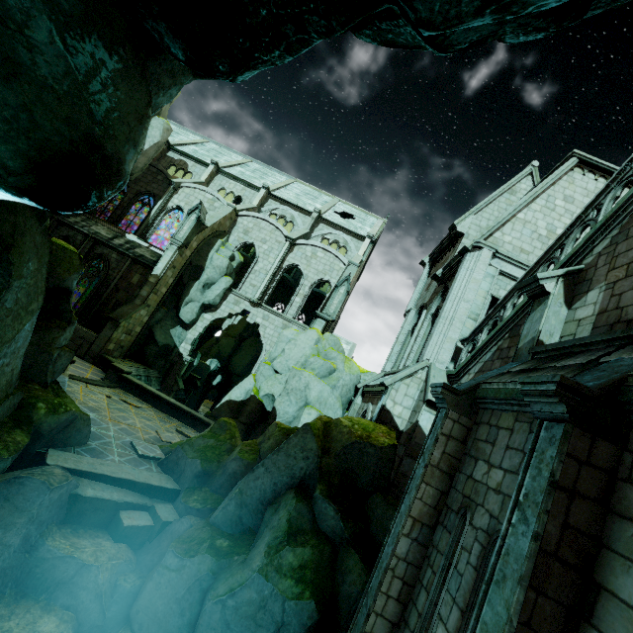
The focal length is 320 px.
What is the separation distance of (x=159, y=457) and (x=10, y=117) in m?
10.5

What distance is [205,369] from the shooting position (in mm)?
34562

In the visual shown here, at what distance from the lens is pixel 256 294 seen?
26078 mm

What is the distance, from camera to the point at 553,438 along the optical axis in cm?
357

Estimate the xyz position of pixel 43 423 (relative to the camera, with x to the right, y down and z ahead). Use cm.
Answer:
(-691, 271, 800)

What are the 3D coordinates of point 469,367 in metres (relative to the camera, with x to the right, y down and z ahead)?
(4.90, 1.63, 10.14)

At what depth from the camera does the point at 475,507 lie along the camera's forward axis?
16.9 ft

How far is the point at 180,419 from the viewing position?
57.2 ft

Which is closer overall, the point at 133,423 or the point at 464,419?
the point at 464,419

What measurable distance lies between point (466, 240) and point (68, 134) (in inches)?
661

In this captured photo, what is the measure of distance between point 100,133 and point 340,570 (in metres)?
9.42

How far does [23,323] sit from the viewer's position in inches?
279

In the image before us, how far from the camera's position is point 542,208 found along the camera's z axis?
1348 cm

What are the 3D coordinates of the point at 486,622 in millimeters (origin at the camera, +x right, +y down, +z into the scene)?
(1751, 3160, 3268)

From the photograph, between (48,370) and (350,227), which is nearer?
(48,370)

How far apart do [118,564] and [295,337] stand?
558 inches

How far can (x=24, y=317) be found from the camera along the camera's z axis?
23.3 ft

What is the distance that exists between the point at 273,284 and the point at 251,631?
2268 centimetres

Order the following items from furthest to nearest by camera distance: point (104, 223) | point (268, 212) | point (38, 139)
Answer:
1. point (268, 212)
2. point (104, 223)
3. point (38, 139)

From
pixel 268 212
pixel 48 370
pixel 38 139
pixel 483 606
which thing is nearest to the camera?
pixel 483 606

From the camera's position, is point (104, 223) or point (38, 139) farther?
point (104, 223)

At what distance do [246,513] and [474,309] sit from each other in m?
10.3

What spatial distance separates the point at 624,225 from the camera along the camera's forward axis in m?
6.54
